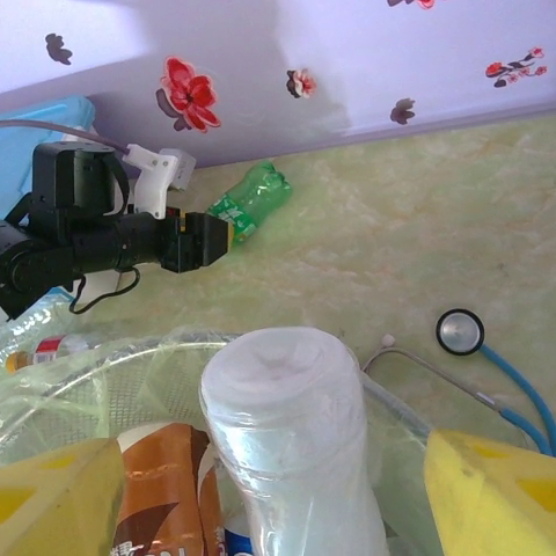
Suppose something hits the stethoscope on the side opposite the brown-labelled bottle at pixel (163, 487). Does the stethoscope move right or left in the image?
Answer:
left
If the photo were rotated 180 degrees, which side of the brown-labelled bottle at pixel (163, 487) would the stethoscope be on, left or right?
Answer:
left
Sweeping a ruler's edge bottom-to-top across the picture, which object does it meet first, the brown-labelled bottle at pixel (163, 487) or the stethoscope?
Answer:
the brown-labelled bottle
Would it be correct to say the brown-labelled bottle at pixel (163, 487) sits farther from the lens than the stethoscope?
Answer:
no
